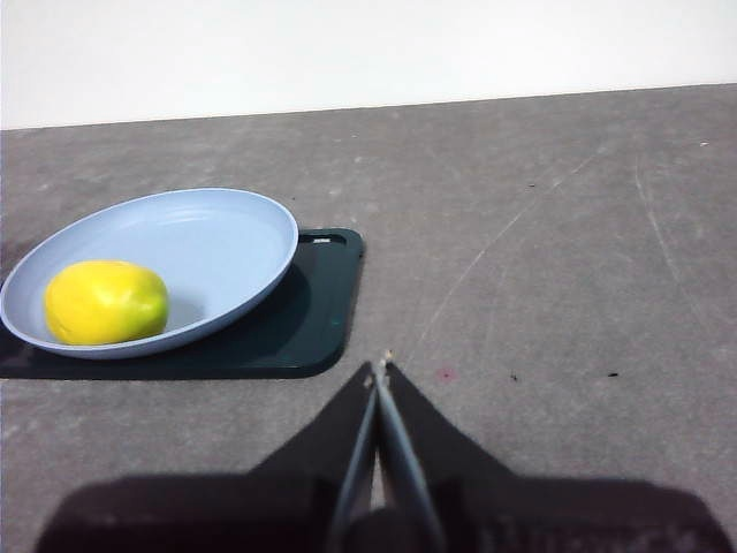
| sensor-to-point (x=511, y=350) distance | 0.30 m |
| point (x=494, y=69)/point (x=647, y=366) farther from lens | point (x=494, y=69) |
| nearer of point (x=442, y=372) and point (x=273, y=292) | point (x=442, y=372) |
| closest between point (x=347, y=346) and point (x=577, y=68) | point (x=347, y=346) |
